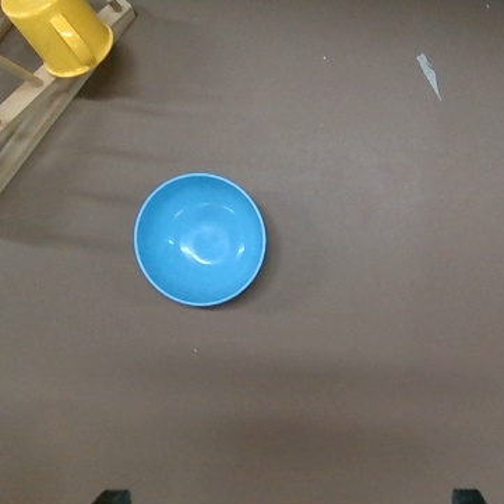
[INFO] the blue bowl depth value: 585 mm.
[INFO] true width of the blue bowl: 135 mm.
